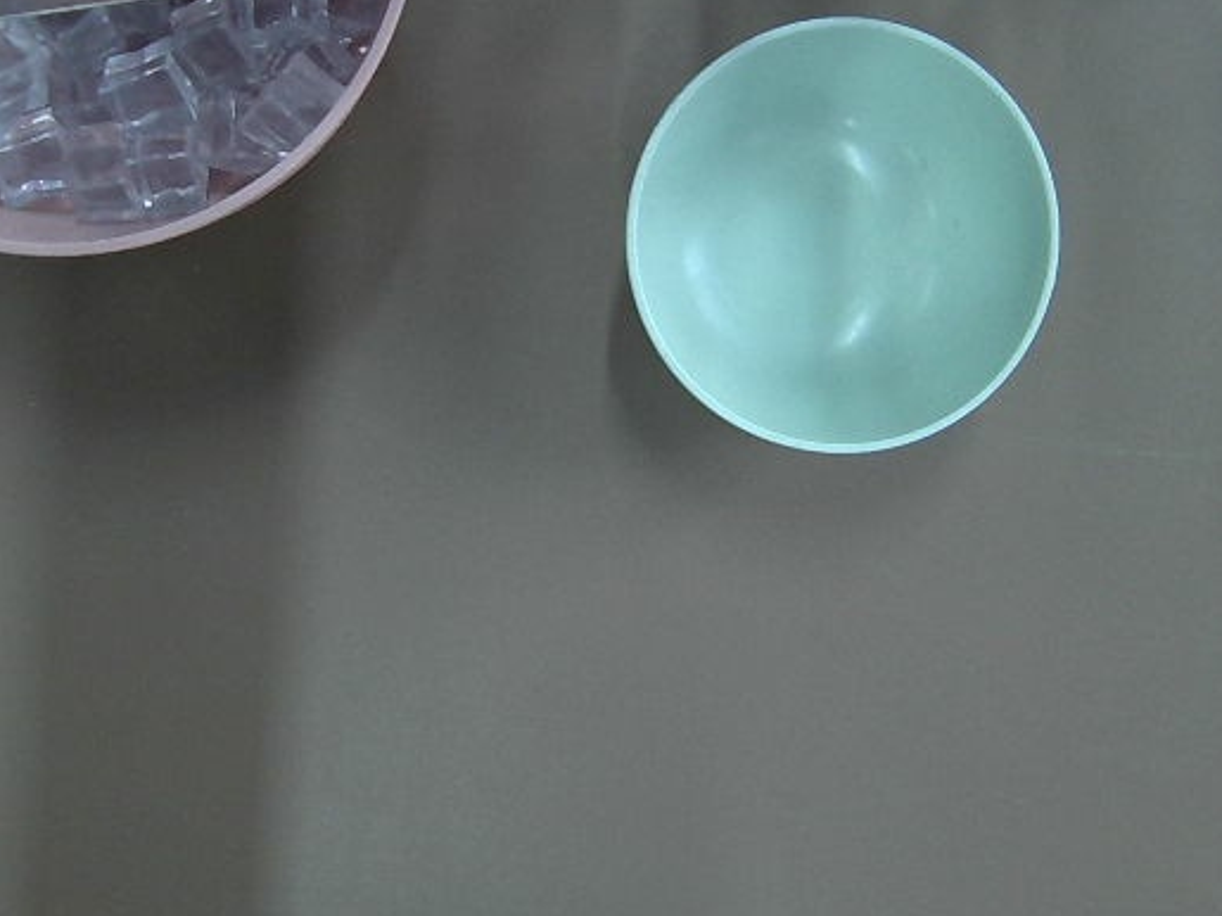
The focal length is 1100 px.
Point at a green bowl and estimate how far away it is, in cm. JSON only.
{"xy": [848, 221], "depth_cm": 39.0}
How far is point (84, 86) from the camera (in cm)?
33.5
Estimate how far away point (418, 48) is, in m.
0.393
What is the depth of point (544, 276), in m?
0.396
